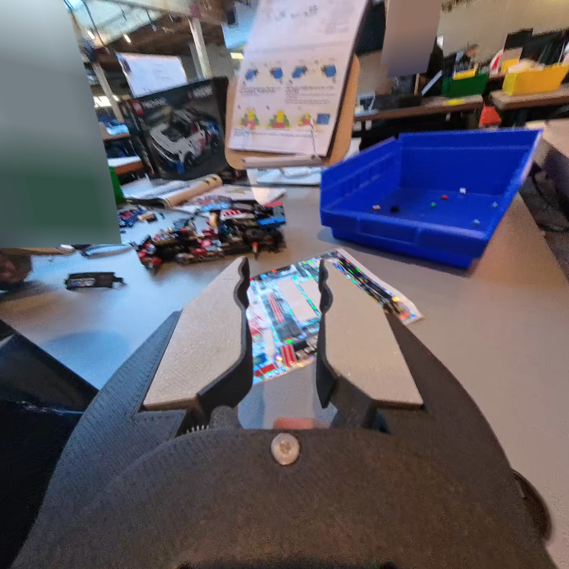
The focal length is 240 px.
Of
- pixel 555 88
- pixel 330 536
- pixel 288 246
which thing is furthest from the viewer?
pixel 555 88

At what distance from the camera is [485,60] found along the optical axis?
3974 millimetres

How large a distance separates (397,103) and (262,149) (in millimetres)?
1378

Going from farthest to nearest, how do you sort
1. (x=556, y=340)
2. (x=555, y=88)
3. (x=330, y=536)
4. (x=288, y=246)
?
(x=555, y=88) > (x=288, y=246) > (x=556, y=340) > (x=330, y=536)

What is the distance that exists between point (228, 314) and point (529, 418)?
0.679 feet

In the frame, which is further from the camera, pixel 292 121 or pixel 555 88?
pixel 555 88

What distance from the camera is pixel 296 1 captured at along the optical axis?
57.1cm

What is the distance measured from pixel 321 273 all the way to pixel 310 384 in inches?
4.27

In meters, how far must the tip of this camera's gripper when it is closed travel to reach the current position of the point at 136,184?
1.059

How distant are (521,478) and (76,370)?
1.173ft

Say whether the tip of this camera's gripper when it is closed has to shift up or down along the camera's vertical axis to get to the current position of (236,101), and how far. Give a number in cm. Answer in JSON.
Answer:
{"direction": "up", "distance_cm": 47.0}

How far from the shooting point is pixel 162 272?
371 mm

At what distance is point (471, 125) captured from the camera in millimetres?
1716

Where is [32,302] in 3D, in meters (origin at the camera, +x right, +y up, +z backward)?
(-0.371, -0.026, -0.352)

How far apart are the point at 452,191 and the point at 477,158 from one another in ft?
0.200

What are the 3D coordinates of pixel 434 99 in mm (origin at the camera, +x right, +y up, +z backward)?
(980, 1213, -1565)

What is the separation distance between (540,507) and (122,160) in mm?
1447

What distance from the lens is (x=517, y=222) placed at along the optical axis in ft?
1.141

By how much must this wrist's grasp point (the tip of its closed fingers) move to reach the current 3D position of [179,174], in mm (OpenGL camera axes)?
(-391, 395, -735)

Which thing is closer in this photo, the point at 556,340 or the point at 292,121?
the point at 556,340

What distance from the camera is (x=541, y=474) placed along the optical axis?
0.439 ft

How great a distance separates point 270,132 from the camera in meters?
0.603

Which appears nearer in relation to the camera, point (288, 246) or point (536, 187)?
point (288, 246)

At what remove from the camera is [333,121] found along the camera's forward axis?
543 millimetres

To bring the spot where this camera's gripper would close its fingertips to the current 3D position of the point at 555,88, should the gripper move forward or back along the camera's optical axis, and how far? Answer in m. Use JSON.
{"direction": "forward", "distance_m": 1.079}

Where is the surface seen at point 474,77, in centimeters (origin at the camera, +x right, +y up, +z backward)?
(116.5, 126.6, -146.2)

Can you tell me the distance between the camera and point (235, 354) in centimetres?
7.5
